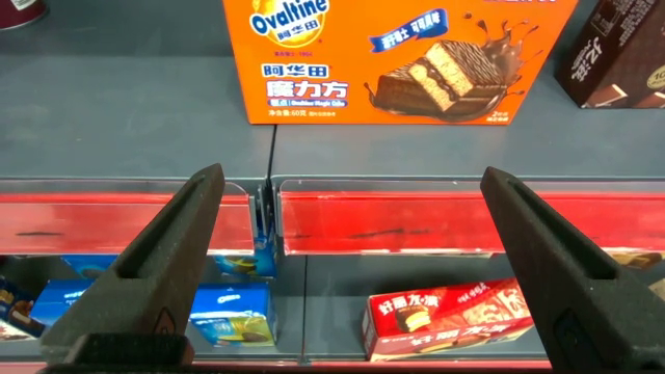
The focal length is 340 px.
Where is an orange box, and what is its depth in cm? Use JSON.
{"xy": [400, 57], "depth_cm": 19.3}
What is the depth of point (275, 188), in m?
0.198
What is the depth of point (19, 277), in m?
0.462
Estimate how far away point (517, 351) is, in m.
0.503
